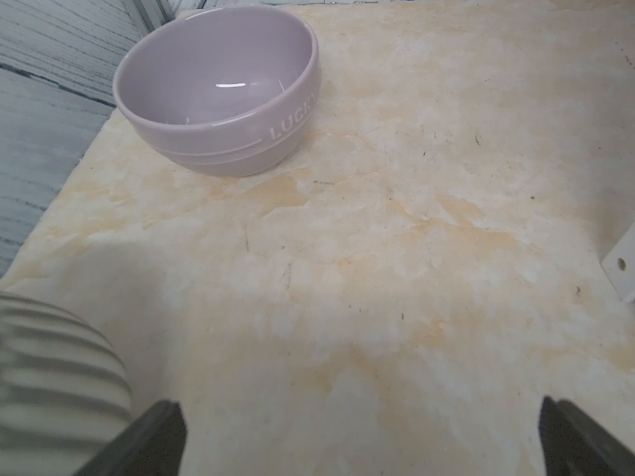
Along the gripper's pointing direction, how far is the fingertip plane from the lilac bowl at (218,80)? 204 mm in the pointing direction.
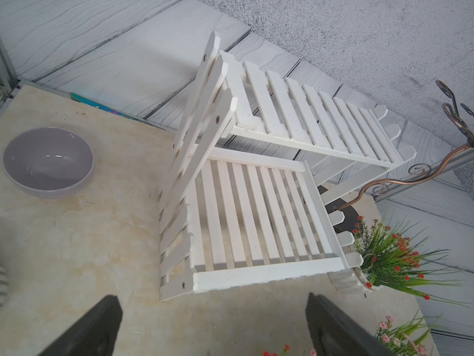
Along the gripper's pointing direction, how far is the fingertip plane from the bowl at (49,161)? 263 mm in the pointing direction.
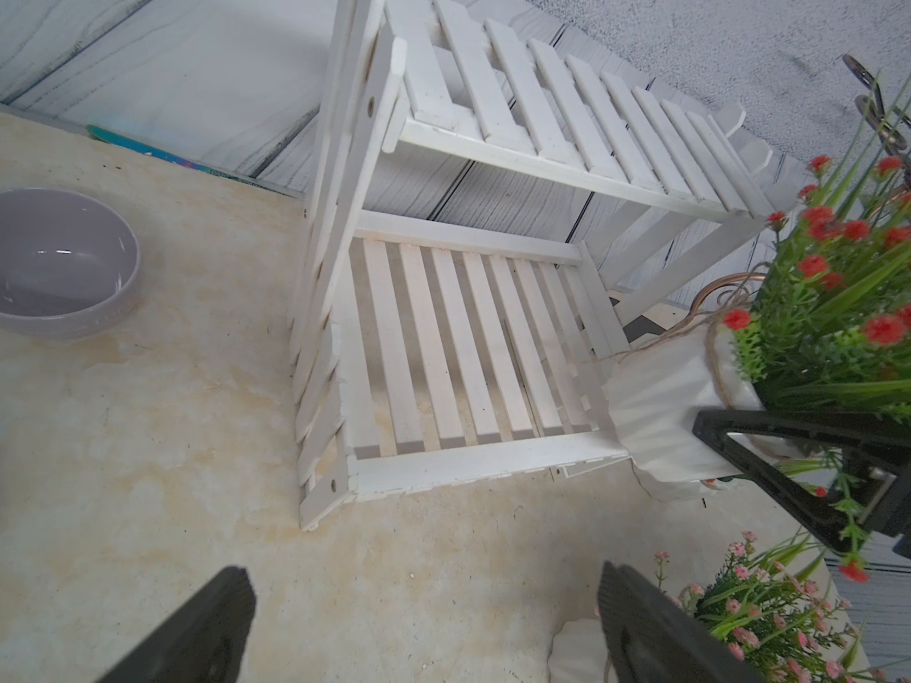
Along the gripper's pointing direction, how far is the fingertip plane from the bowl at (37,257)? 249 mm in the pointing direction.
